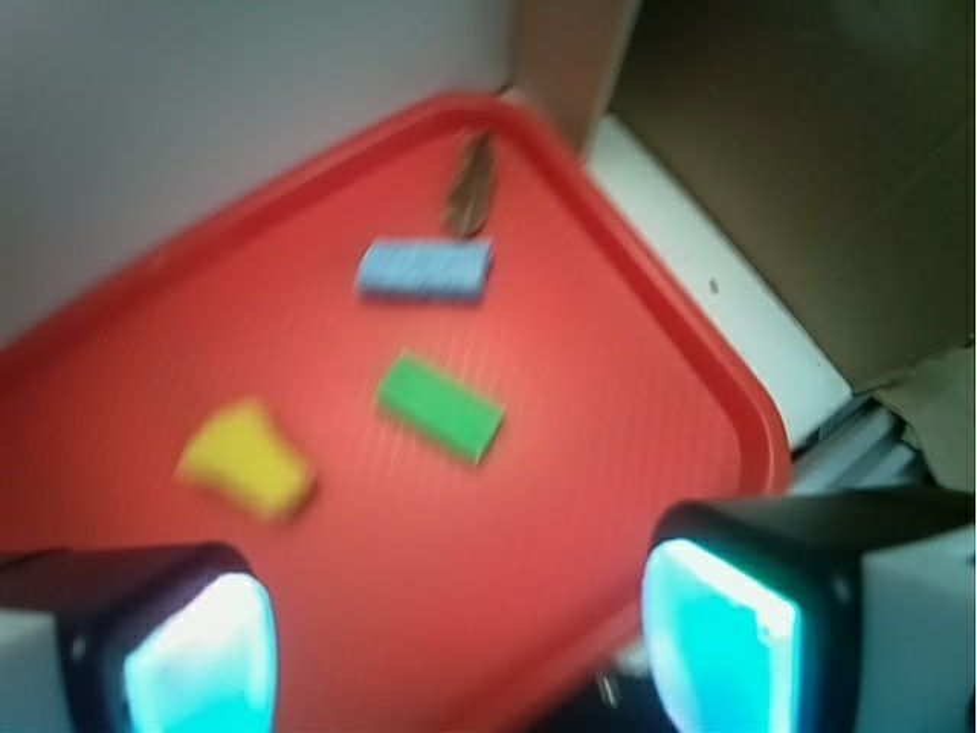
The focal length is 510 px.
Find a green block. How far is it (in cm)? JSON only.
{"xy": [422, 396], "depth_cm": 26.4}
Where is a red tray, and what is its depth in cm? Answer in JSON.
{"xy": [449, 594], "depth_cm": 24.6}
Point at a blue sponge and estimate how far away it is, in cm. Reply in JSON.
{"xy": [399, 268], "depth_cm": 28.1}
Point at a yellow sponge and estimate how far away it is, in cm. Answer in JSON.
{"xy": [235, 457], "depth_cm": 25.5}
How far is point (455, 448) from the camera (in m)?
0.259
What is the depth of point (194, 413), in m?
0.278
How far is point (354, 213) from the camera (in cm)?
30.8
